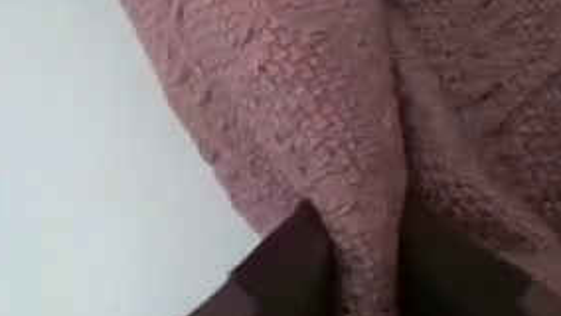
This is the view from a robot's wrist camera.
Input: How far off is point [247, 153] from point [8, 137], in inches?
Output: Just about 5.0 inches.
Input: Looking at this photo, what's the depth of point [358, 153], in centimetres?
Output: Approximately 8.9 centimetres.
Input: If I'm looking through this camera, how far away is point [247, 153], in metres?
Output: The depth is 0.101 metres.
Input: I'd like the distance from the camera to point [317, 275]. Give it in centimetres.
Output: Somewhere near 7.8 centimetres.
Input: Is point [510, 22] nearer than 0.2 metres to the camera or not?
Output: Yes.
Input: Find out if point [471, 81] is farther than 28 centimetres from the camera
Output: No.
